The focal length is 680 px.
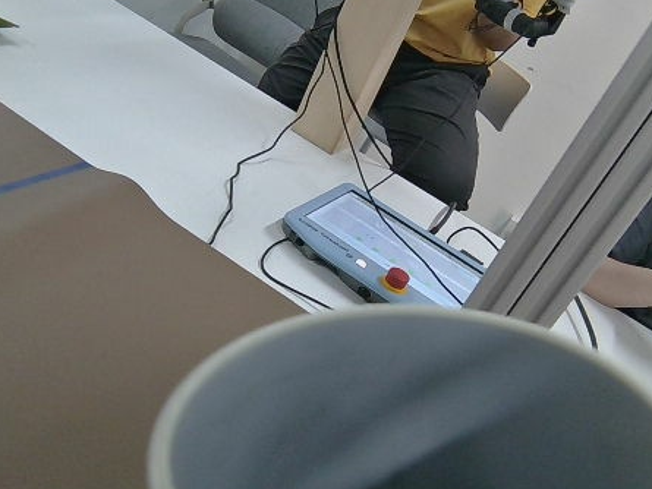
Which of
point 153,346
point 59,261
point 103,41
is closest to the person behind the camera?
point 153,346

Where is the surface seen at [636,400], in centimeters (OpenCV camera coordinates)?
(5.3, 2.7, 11.4)

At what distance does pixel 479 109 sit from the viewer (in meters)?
1.781

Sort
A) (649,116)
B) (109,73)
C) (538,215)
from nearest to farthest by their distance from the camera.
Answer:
(649,116)
(538,215)
(109,73)

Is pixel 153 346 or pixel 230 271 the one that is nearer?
pixel 153 346

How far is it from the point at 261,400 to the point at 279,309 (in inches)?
18.30

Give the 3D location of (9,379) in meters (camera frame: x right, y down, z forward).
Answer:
(-0.194, 0.083, 0.421)

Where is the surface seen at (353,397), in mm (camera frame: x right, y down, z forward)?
(6, 32, 140)

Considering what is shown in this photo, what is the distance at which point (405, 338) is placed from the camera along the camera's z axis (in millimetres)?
138

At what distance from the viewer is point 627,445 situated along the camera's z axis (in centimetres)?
11.4

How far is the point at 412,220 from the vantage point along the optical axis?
1.105m

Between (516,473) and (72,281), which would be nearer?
(516,473)

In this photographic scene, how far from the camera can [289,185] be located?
1.036 meters

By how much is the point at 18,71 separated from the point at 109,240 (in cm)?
54.0

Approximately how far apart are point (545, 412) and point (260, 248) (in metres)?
0.739

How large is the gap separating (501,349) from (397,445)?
0.032 m

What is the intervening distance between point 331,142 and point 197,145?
270mm

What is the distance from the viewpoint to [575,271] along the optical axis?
0.465 meters

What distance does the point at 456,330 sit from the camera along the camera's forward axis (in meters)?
0.135

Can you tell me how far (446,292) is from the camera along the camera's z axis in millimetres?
900

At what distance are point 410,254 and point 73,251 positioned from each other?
0.518 meters

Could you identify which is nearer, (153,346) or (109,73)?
(153,346)

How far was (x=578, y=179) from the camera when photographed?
1.456 ft
